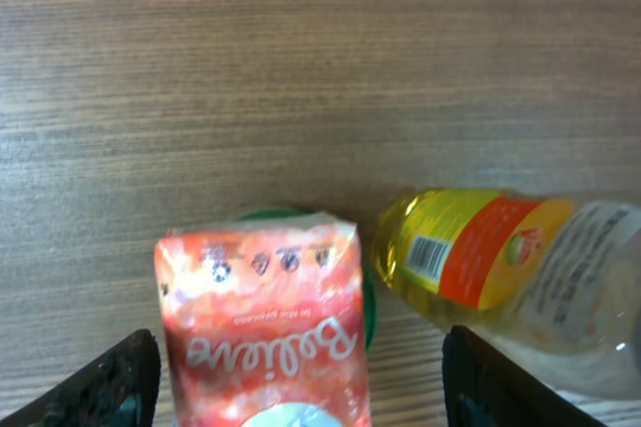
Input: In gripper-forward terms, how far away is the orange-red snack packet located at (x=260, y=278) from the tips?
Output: 0.6 cm
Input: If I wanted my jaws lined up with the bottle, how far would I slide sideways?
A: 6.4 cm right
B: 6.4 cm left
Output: A
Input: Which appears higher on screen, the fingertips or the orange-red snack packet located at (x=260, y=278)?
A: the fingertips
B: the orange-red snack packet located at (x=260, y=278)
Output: B
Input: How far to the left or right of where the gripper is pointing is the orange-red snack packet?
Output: 0.9 cm left
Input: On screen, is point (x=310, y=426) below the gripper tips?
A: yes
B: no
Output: A
